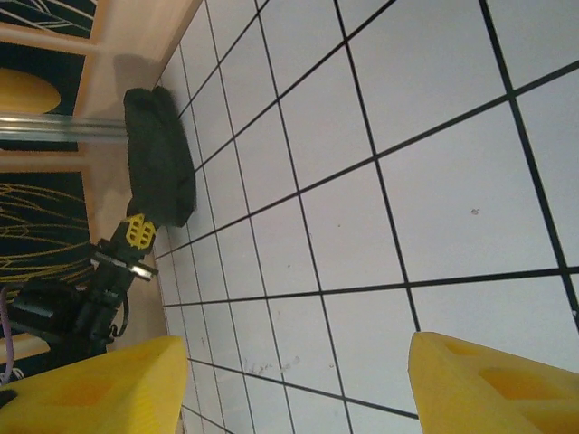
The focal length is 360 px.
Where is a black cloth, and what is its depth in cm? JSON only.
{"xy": [161, 174], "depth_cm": 55.4}
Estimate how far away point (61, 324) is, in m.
0.479
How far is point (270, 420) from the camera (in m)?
0.444
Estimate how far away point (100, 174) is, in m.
0.780
